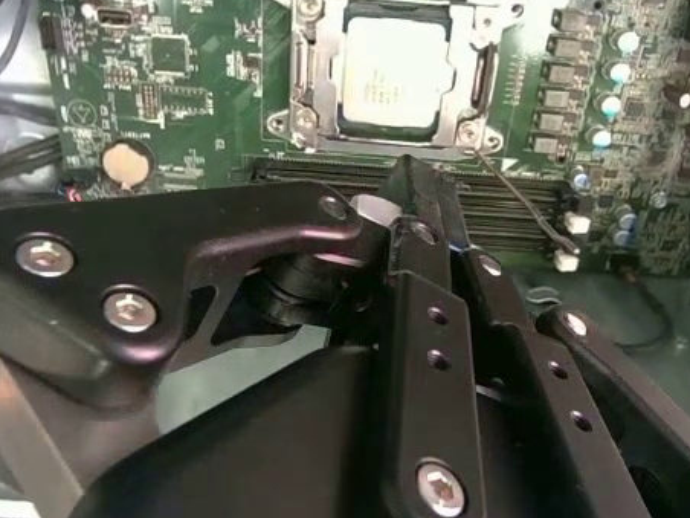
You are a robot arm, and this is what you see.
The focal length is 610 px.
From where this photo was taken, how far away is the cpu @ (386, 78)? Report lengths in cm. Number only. 24.3
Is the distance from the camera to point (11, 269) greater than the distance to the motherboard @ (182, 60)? No
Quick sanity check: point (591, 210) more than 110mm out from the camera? Yes
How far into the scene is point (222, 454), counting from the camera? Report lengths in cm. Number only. 6.6
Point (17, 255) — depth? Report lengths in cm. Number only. 7.1
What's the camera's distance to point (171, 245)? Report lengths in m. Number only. 0.084
